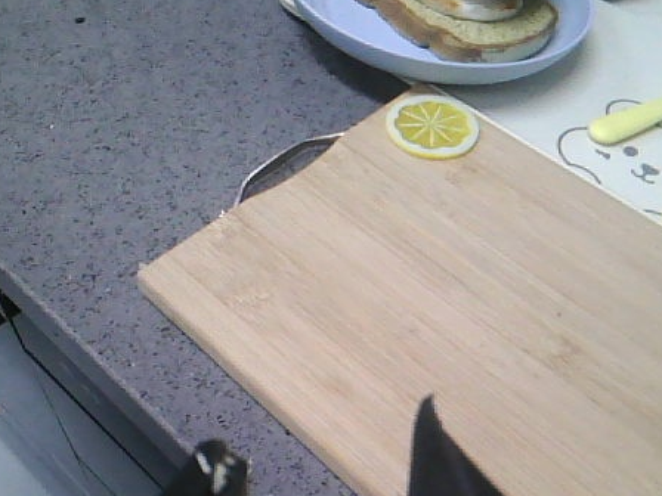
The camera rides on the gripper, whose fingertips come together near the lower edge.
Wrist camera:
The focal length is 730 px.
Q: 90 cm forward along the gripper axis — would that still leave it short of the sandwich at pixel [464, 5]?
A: nope
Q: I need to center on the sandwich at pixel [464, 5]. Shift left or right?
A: right
